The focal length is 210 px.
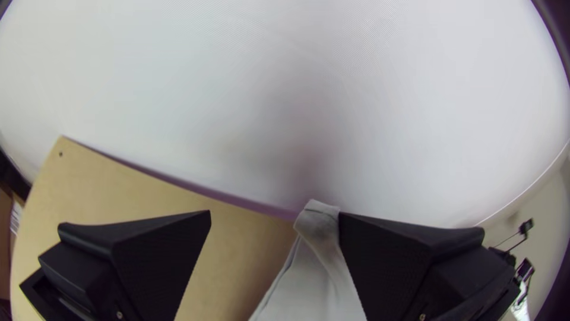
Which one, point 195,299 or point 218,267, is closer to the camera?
point 195,299

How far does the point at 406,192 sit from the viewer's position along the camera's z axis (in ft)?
0.886

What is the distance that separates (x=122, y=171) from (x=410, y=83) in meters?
0.340

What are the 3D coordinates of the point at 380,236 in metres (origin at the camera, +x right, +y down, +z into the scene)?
(0.040, 0.027, 0.064)

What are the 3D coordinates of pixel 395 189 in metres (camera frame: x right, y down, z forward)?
(0.181, 0.039, 0.261)

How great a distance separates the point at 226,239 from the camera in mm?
247

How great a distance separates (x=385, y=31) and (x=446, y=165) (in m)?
0.214

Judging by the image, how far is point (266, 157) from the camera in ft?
0.710

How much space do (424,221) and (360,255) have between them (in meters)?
0.437

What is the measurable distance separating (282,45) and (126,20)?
0.442 ft

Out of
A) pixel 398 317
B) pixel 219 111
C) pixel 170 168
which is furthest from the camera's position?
pixel 170 168

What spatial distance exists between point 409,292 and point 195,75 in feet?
0.598

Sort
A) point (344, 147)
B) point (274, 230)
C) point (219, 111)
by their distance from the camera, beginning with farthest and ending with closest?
1. point (274, 230)
2. point (344, 147)
3. point (219, 111)

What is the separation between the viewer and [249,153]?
0.211 metres

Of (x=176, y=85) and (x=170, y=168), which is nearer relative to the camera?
(x=176, y=85)

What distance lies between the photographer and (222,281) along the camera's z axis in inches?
8.44

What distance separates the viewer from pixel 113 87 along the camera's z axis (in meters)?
0.149

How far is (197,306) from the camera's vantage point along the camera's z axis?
0.596ft

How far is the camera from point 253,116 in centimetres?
17.8

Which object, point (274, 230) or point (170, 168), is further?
point (274, 230)

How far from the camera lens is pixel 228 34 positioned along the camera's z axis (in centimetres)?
12.4

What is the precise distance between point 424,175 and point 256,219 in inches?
9.95

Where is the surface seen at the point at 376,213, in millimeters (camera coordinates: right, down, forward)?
(185, 89, 325)
